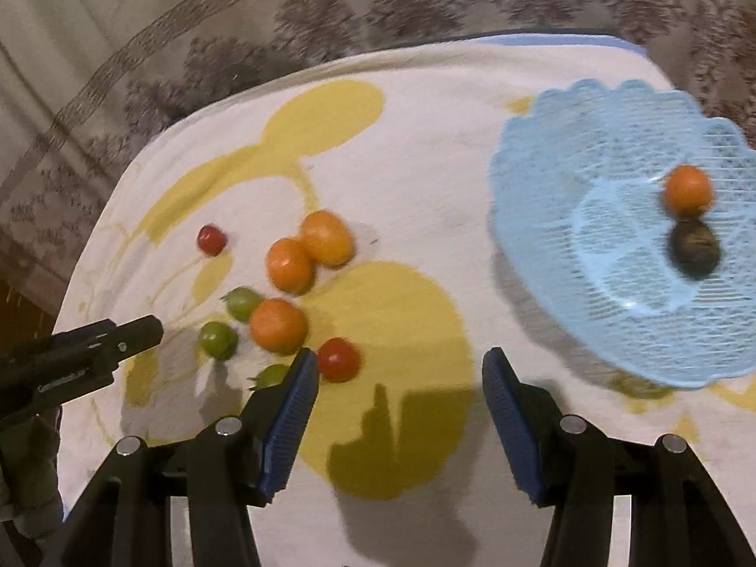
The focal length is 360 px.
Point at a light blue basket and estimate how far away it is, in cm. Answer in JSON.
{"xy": [581, 222], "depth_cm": 21.9}
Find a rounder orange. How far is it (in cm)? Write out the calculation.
Pixel: (289, 266)
Endpoints: (290, 239), (290, 293)
Span in pixels = 293 - 239 = 54 px
Physical span: about 3.9 cm
Depth = focal length * physical span / span in pixels = 360 * 3.9 / 54 = 26.0 cm
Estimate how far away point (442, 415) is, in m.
0.19
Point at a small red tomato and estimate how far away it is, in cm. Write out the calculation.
Pixel: (337, 358)
Endpoints: (337, 337), (340, 382)
Span in pixels = sqrt((340 - 337)^2 + (382 - 337)^2) = 45 px
Physical span: about 2.8 cm
Depth = focal length * physical span / span in pixels = 360 * 2.8 / 45 = 22.4 cm
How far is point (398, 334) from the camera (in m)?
0.23
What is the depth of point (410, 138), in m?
0.31
